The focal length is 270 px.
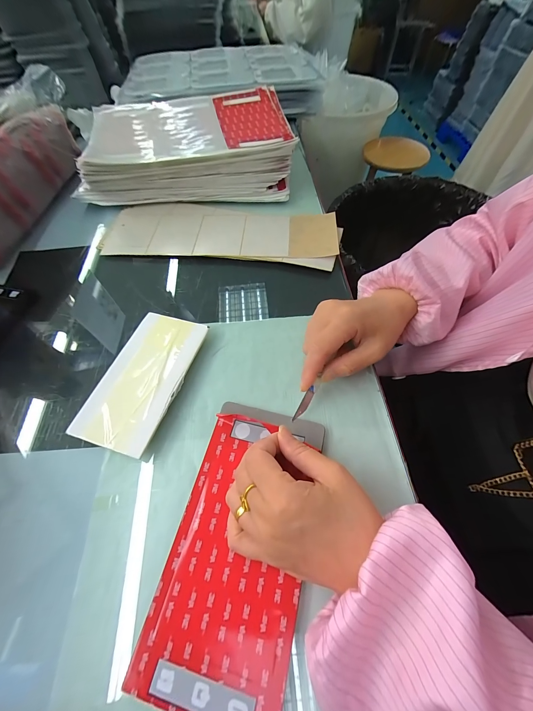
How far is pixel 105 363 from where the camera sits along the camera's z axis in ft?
4.051

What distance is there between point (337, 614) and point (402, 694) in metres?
0.042

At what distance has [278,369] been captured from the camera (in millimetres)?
288

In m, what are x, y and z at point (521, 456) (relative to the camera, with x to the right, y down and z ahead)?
(0.295, 0.117, 0.308)

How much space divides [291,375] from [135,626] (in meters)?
0.226

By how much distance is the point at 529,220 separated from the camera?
0.262 metres

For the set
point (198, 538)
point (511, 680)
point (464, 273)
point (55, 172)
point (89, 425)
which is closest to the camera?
point (511, 680)

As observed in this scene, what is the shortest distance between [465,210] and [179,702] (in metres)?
1.150

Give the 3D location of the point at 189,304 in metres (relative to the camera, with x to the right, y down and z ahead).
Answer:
(-0.098, -0.064, 0.336)

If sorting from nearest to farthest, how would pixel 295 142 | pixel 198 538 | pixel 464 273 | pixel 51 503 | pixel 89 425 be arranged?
pixel 198 538 < pixel 89 425 < pixel 464 273 < pixel 51 503 < pixel 295 142

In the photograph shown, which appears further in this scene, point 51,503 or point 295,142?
point 295,142

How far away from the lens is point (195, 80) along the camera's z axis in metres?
0.563

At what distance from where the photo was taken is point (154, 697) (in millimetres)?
167

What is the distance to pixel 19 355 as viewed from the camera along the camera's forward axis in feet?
1.217

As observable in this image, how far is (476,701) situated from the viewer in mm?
114

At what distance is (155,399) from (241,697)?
21.6 cm

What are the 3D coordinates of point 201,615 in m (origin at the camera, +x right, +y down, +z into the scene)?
(-0.045, 0.181, 0.185)

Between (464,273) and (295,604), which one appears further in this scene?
(464,273)

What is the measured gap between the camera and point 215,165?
1.286 feet

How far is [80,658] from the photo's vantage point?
184 millimetres

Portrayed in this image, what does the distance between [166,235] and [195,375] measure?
0.807ft

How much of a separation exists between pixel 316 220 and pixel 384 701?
46.1cm

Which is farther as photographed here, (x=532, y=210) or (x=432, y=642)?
(x=532, y=210)
